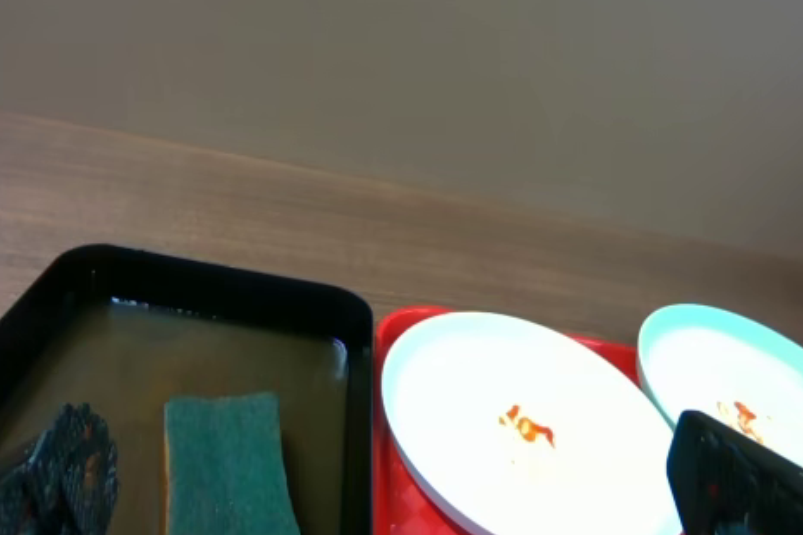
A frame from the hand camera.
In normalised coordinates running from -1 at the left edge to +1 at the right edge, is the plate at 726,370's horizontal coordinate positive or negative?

Positive.

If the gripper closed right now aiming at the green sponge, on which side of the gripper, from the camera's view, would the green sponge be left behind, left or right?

Left.

